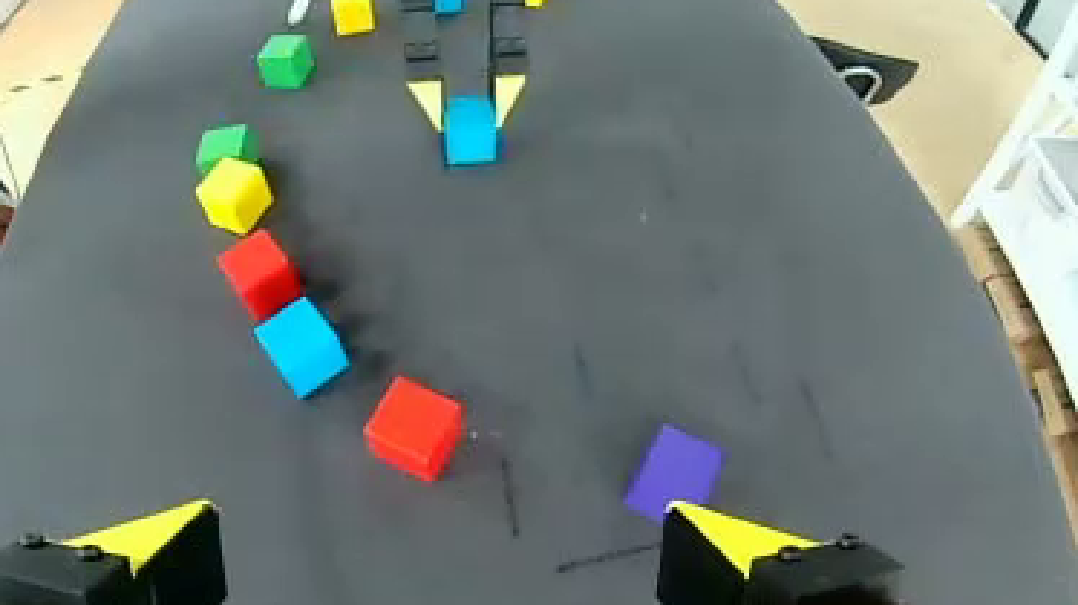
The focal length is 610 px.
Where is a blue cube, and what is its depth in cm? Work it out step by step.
Location: (301, 335)
Endpoints: (280, 311), (328, 383)
Apparent span = √((328 - 280)² + (383 - 311)²) = 87 px
Physical span ≈ 4.0 cm
Depth = focal length × physical span / apparent span = 610 × 4.0 / 87 = 28.0 cm
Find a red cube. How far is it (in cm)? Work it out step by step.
Location: (416, 427)
Endpoints: (378, 410), (452, 447)
Apparent span = √((452 - 378)² + (447 - 410)²) = 83 px
Physical span ≈ 3.5 cm
Depth = focal length × physical span / apparent span = 610 × 3.5 / 83 = 25.7 cm
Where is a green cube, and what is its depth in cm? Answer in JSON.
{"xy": [286, 61], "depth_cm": 40.5}
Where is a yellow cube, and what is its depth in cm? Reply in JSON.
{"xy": [234, 191], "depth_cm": 32.5}
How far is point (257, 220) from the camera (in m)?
0.350
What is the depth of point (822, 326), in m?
0.296
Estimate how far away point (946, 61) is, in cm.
174.5
